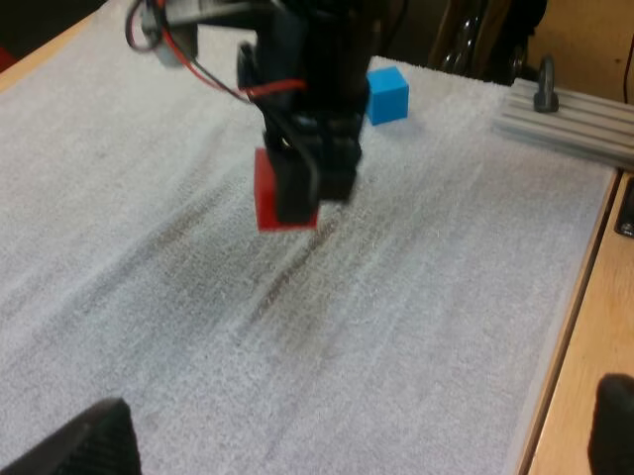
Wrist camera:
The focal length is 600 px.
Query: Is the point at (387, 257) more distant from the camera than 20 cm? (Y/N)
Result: Y
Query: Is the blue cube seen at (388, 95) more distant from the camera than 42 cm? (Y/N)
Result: Y
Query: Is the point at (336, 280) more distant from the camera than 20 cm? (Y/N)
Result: Y
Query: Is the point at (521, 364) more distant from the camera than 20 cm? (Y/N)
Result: Y
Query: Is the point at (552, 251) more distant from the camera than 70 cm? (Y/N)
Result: N
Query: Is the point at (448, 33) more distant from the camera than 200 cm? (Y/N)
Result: N
